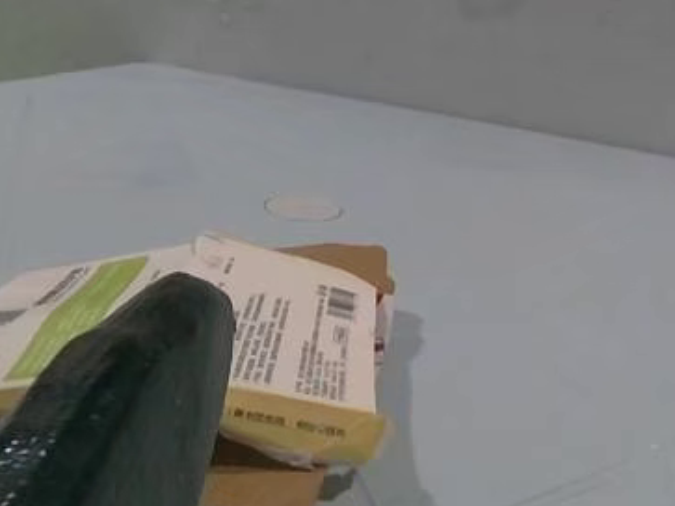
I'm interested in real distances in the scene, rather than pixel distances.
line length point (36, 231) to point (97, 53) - 627 mm
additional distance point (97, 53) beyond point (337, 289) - 662 mm
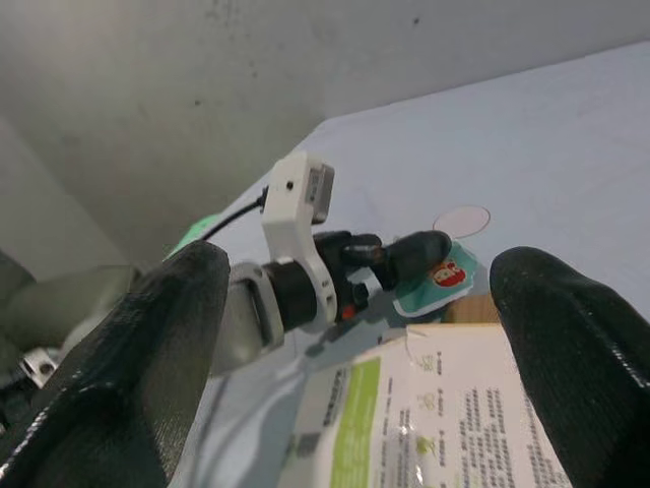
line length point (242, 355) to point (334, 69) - 716 mm
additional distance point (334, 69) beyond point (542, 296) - 744 mm
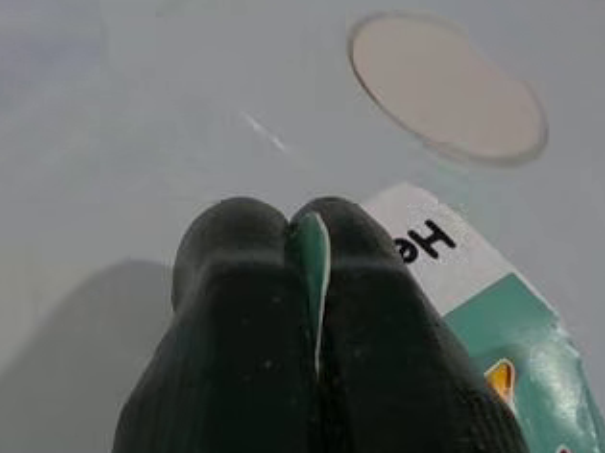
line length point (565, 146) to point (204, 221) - 101 mm
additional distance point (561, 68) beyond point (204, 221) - 94 mm
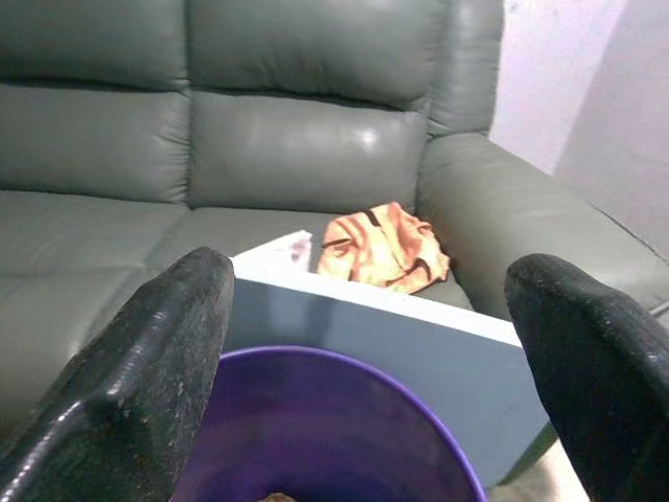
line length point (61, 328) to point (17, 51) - 640 mm
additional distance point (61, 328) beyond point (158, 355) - 522 mm
